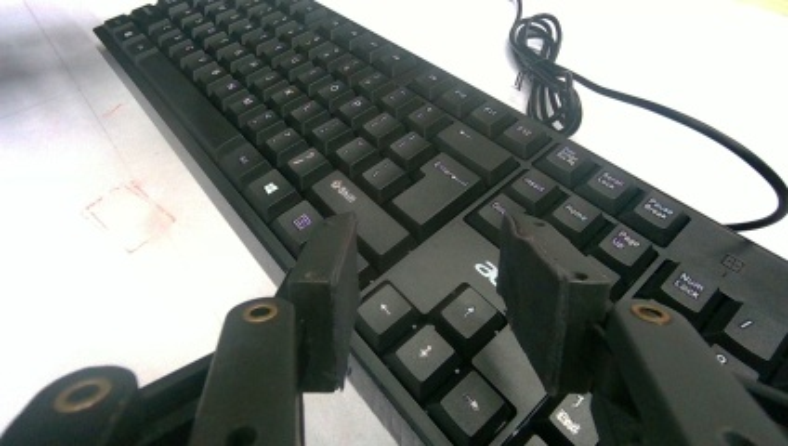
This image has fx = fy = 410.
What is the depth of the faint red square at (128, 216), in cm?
18.2
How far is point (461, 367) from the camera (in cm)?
12.2
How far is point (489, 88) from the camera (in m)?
0.234
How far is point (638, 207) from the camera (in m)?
0.146
